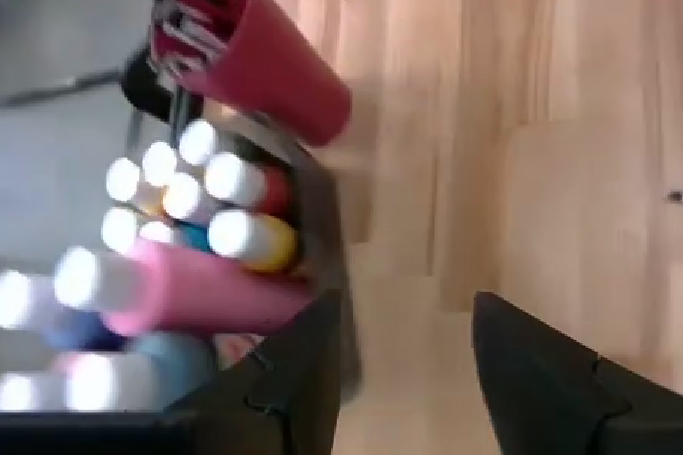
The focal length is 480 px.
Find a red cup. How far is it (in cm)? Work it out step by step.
Location: (267, 76)
Endpoints: (213, 98), (295, 27)
Size in the image = √((295 - 213)² + (98 - 27)²) = 108 px
Physical size ≈ 6.6 cm
Distance = focal length × physical size / size in the image = 480 × 6.6 / 108 = 29.3 cm
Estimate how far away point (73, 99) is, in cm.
215.8
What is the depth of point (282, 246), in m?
0.279
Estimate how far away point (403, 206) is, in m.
0.333
